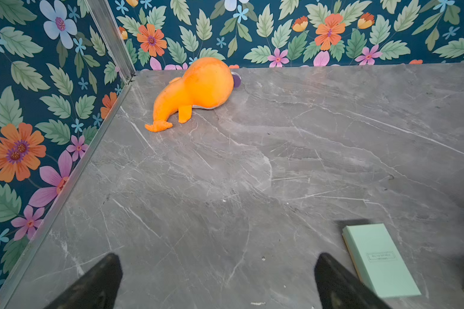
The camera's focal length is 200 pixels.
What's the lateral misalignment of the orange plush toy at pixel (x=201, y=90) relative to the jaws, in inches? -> 1.7 in to the left
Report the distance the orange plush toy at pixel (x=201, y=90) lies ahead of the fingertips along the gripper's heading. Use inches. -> 15.0 in
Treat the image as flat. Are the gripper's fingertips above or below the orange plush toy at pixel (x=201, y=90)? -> below
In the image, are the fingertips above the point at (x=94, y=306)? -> yes
